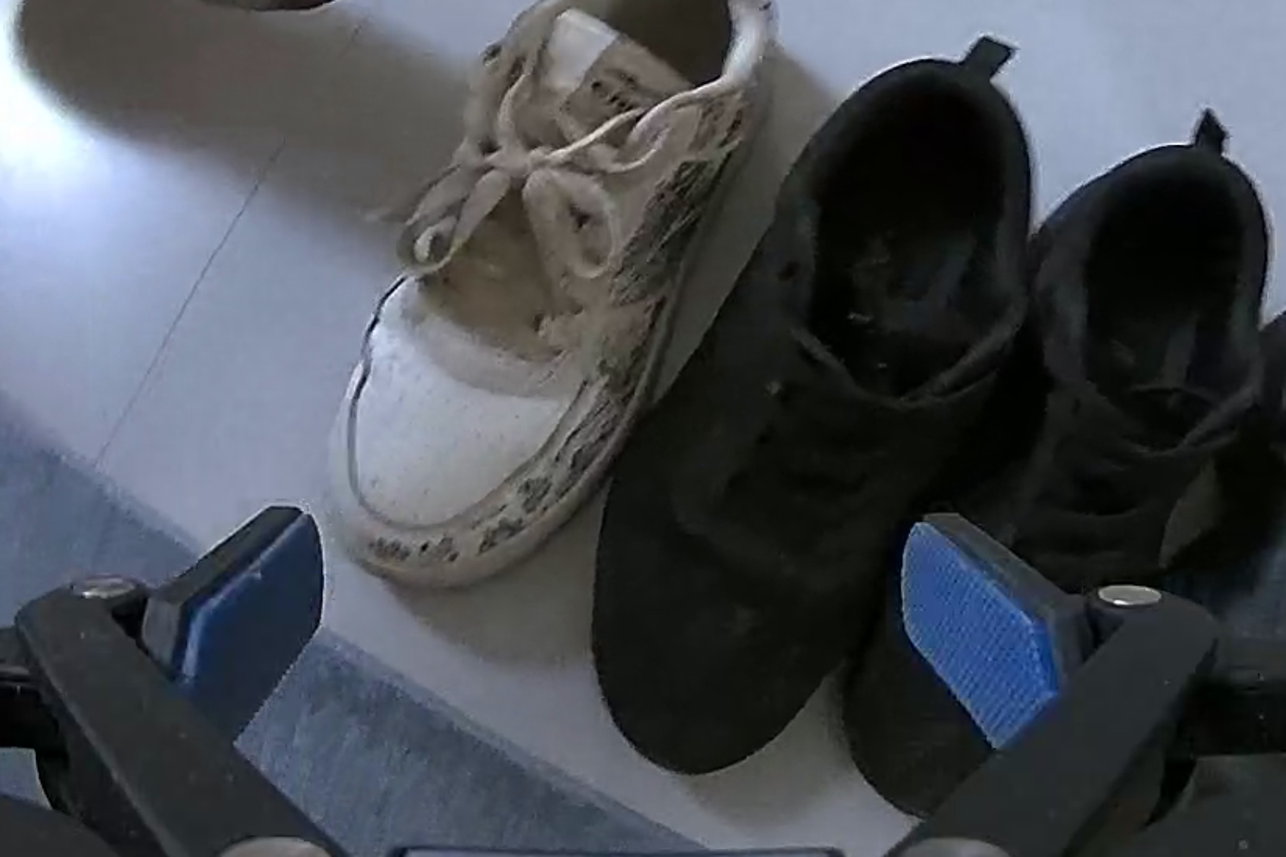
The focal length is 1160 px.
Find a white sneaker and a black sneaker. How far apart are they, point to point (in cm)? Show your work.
White sneaker: at (499, 387), depth: about 42.2 cm
Black sneaker: at (769, 493), depth: about 39.8 cm
Gap in the image plane: about 10.2 cm
Depth gap = 42.2 - 39.8 = 2.4 cm
Distance = sqrt(gap in the image plane^2 + depth gap^2) = sqrt(10.2^2 + 2.4^2) = 10.5 cm
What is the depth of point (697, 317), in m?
0.492
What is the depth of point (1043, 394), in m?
0.391
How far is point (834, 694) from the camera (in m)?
0.436
